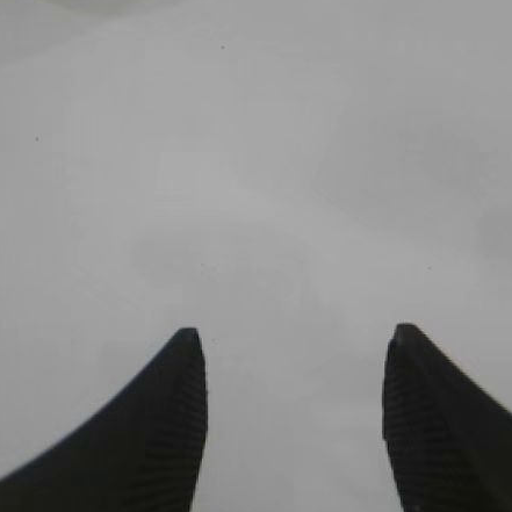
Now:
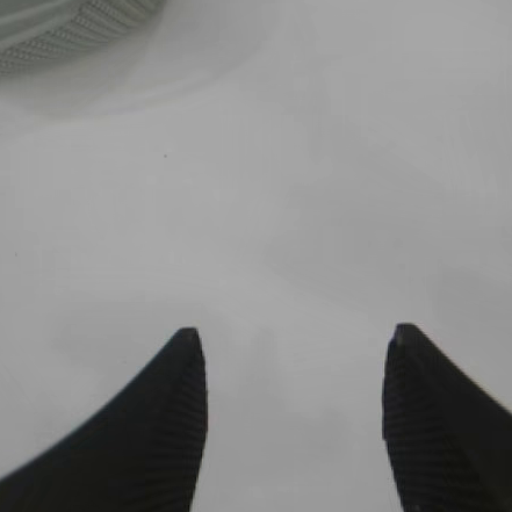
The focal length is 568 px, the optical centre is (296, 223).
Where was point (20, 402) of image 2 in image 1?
[108, 307]
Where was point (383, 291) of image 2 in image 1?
[468, 178]
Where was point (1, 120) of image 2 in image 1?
[55, 23]
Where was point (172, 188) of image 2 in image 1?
[234, 82]
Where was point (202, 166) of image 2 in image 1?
[264, 55]
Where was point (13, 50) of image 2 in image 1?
out of view
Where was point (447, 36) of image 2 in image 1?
out of view
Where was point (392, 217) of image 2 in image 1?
[477, 94]
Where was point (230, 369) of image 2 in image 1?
[308, 267]
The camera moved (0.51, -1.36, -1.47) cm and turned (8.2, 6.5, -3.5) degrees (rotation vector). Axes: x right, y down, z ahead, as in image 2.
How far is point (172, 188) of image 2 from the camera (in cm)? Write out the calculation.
Match in image 1: (234, 82)
Lens distortion: small
Without the rotation = (234, 82) rotated by (-8.2, -6.5, 3.5) degrees = (176, 159)
Shift in y = 159 − 188 = -29 px
Pixels from centre = 159 − 223 = -64 px
Depth = (focal length × move down − pixels from centre × move ahead) ÷ shift = (568 × (-1.36) − (-64) × (-1.47)) ÷ (-29) = (-772.48 − 94.08) ÷ (-29) = -866.56 ÷ (-29) = 29.9 cm
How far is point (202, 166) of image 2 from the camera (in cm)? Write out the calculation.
Match in image 1: (264, 55)
Lens distortion: small
Without the rotation = (264, 55) rotated by (-8.2, -6.5, 3.5) degrees = (208, 135)
Shift in y = 135 − 166 = -31 px
Pixels from centre = 135 − 223 = -88 px
Depth = (focal length × move down − pixels from centre × move ahead) ÷ shift = (568 × (-1.36) − (-88) × (-1.47)) ÷ (-31) = (-772.48 − 129.36) ÷ (-31) = -901.84 ÷ (-31) = 29.1 cm
